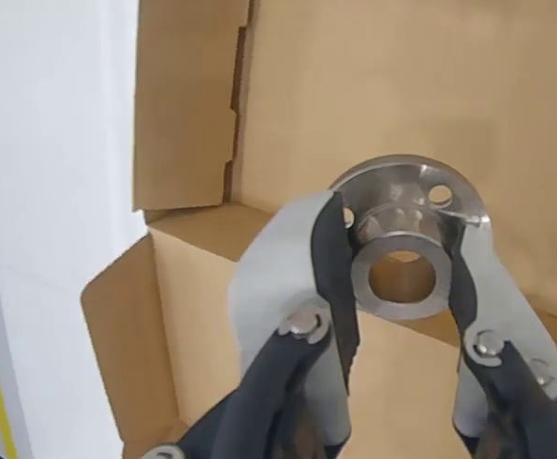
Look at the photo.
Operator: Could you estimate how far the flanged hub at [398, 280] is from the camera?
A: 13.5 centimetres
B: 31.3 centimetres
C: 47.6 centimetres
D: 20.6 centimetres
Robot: A: 13.5 centimetres
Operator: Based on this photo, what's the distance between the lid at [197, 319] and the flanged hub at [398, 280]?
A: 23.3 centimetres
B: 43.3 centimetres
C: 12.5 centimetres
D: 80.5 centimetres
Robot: A: 23.3 centimetres
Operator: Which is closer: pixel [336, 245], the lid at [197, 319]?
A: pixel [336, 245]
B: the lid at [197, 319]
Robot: A: pixel [336, 245]
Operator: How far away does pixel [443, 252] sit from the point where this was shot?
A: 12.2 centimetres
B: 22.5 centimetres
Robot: A: 12.2 centimetres
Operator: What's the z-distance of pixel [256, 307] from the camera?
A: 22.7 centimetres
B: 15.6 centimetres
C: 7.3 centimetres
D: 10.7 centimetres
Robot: D: 10.7 centimetres
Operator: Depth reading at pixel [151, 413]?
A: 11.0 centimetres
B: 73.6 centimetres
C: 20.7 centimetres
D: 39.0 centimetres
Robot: D: 39.0 centimetres
